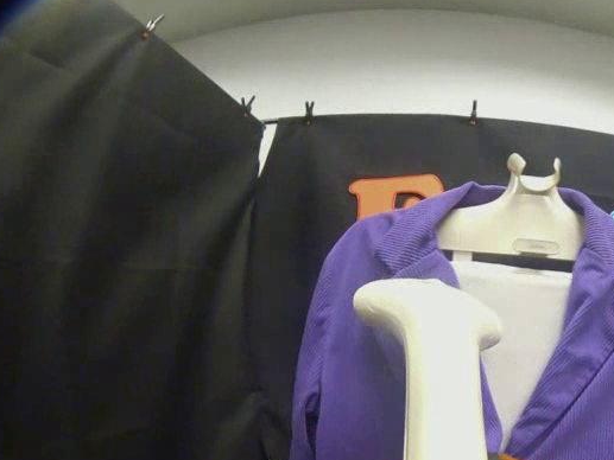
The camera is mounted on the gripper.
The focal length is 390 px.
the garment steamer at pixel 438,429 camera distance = 0.10 m.
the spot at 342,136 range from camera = 1.32 m.
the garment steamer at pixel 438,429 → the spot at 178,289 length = 0.93 m.
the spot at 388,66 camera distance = 1.63 m.
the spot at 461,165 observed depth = 1.10 m.
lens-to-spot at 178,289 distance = 0.95 m.
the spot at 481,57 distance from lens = 1.55 m.
